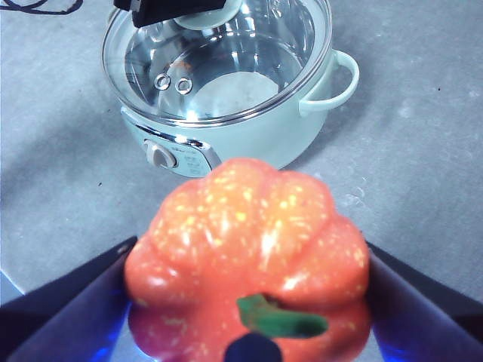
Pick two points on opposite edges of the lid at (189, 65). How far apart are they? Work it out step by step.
Physical span ≈ 22.1 cm
Edges: (107, 74), (327, 51)
Apparent span = √((327 - 107)² + (74 - 51)²) = 221 px
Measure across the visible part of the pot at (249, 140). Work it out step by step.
Physical span ≈ 23.5 cm
Edges: (115, 88), (355, 88)
Apparent span = 355 - 115 = 240 px
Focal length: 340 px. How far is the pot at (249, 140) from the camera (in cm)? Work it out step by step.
Distance from the camera = focal length · physical span / apparent span = 340 · 23.5 / 240 = 33.3 cm
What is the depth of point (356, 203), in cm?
39.7
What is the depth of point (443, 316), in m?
0.07
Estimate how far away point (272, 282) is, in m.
0.09
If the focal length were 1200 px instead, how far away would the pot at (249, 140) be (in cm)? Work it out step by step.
Distance from the camera = focal length · physical span / apparent span = 1200 · 23.5 / 240 = 117.5 cm
